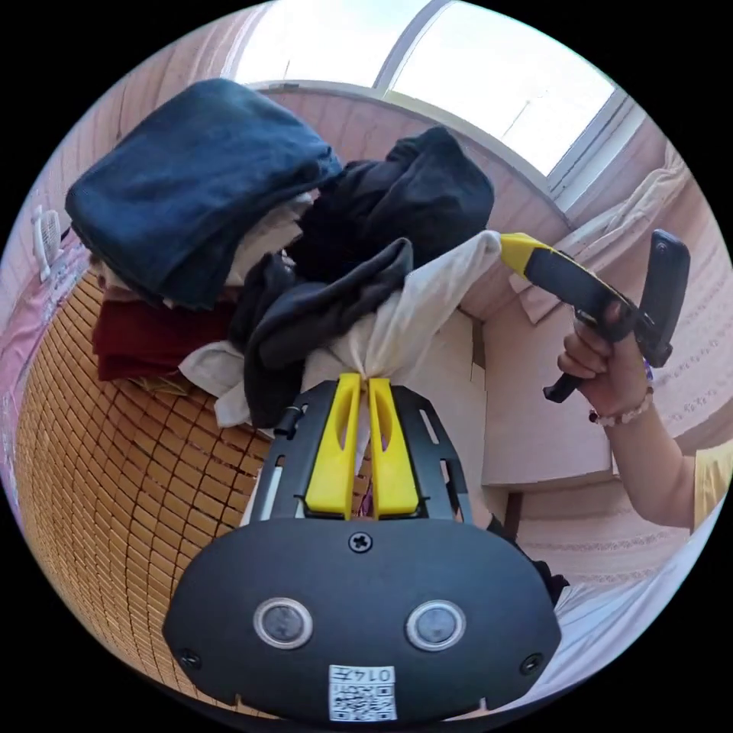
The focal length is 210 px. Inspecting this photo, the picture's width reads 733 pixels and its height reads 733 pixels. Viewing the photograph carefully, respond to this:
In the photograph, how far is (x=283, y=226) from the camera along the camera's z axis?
0.562 ft
